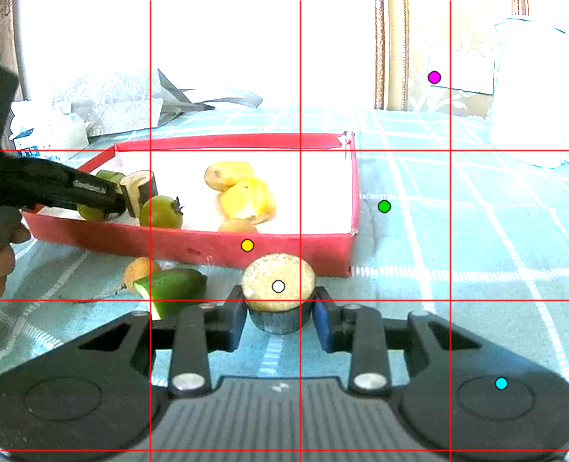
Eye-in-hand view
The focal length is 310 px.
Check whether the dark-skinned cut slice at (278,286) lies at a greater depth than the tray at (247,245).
no
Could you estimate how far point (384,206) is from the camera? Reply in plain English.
The depth is 0.277 m.
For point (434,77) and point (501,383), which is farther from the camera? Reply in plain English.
Point (434,77) is farther.
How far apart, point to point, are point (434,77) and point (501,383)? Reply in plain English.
It's about 0.738 m.
